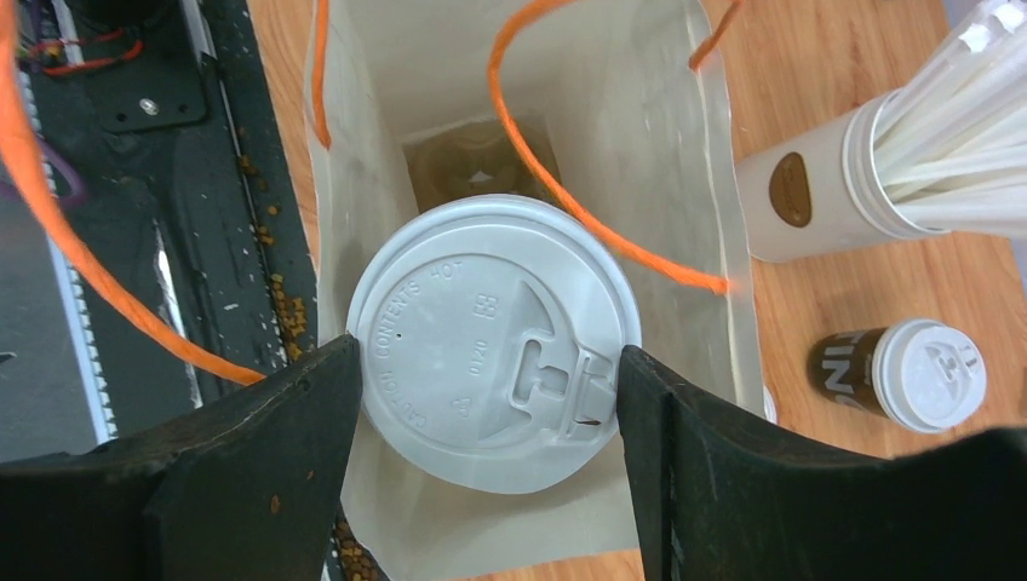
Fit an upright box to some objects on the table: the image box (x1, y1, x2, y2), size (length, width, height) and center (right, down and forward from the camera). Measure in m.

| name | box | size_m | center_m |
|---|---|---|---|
| white paper cup | [736, 94, 947, 261] | [0.098, 0.044, 0.147] | [0.232, -0.071, 0.418] |
| small brown cup | [809, 328, 888, 418] | [0.068, 0.020, 0.078] | [0.284, 0.069, 0.455] |

